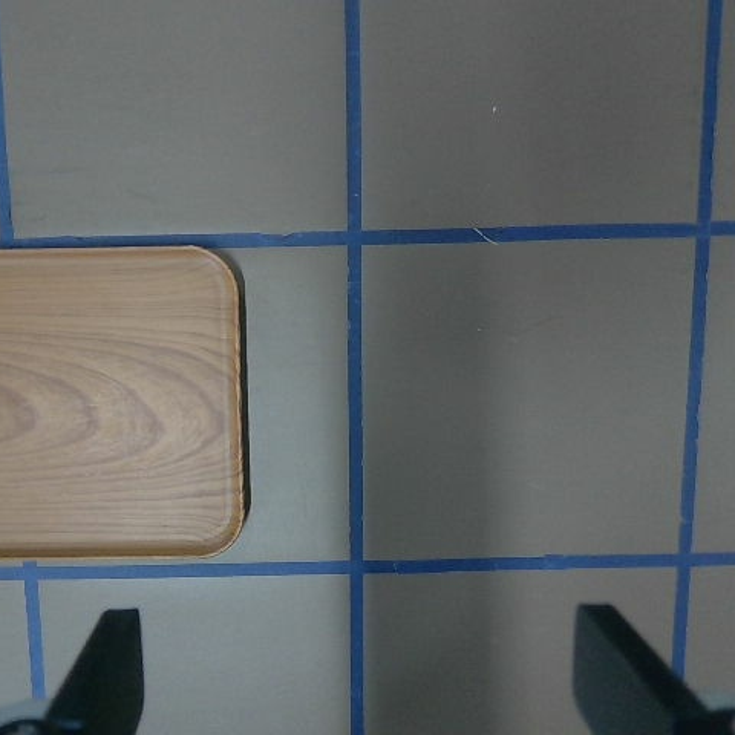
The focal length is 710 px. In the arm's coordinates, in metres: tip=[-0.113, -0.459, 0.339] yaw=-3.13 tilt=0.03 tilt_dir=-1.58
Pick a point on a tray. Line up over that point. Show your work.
Tray: pixel (16, 405)
Spot straight below the gripper: (319, 408)
Error right in the picture ≈ -0.218 m
Error up in the picture ≈ 0.008 m
Picture right, in the arm's axes = (cos(yaw), sin(yaw)) = (cos(-3.13), sin(-3.13)) = (-1.000, -0.012)
Picture up, in the arm's axes = (-sin(yaw), cos(yaw)) = (0.012, -1.000)
Move = error right * picture right + error up * picture up = -0.218 * (-1.000, -0.012) + 0.008 * (0.012, -1.000) = (0.218, -0.005) m
Target = tip + move = (-0.113, -0.459) + (0.218, -0.005) = (0.105, -0.464) m
Length of the move = sqrt(0.218^2 + (-0.005)^2) = 0.218 m
Lined up before the move (within 0.02 m)? 0.218 >= 0.02, so no
